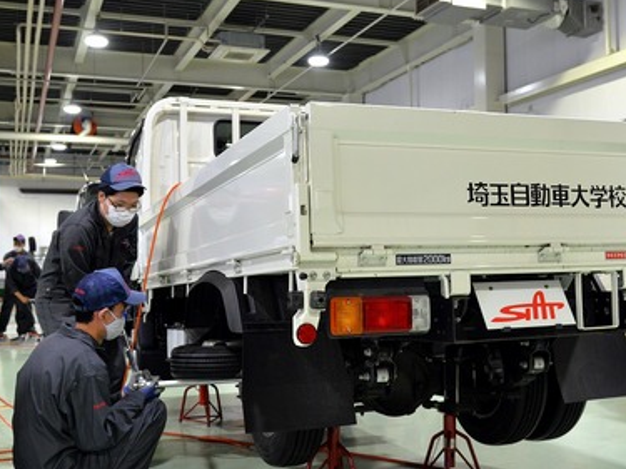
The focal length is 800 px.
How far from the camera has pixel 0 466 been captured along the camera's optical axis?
5.03 meters

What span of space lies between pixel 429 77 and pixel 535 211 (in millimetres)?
13539

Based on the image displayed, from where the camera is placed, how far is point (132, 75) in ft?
57.6

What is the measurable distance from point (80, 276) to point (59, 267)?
177mm

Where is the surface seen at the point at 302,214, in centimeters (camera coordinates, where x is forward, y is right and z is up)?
(298, -4, 7)

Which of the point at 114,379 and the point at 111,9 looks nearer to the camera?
the point at 114,379

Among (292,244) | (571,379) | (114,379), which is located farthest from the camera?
(114,379)

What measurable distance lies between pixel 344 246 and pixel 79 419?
1.37 m

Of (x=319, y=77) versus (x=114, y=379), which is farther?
(x=319, y=77)

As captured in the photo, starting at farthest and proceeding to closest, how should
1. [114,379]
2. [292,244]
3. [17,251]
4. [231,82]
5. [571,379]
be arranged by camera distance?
[231,82] → [17,251] → [114,379] → [571,379] → [292,244]

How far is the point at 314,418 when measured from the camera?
10.7ft

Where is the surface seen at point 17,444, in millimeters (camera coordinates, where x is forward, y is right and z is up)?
(3492, -1272, -907)

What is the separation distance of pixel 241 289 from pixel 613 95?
30.9ft

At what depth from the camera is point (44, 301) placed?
4.66m

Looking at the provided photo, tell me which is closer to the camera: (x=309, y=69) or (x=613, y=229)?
(x=613, y=229)

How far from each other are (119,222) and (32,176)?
2576 centimetres

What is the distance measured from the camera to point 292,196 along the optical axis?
3010 mm

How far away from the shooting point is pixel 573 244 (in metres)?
3.36

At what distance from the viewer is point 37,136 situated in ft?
67.8

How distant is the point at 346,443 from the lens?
215 inches

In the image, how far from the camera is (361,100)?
63.0ft

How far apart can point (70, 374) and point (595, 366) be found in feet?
7.62

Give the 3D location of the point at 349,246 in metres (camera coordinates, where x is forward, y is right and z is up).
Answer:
(3.04, 0.14, -0.04)
